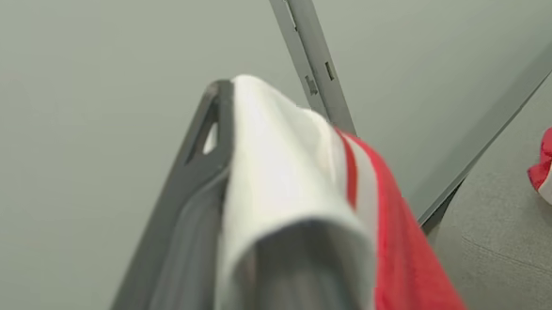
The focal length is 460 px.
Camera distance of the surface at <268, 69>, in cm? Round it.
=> 72 centimetres
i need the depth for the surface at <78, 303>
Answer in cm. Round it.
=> 60 centimetres
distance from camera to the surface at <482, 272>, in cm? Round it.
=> 60 centimetres
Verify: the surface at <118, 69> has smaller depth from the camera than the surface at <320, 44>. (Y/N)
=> Y
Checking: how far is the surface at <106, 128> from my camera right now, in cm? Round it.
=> 57 centimetres
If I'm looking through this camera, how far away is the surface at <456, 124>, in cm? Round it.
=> 108 centimetres
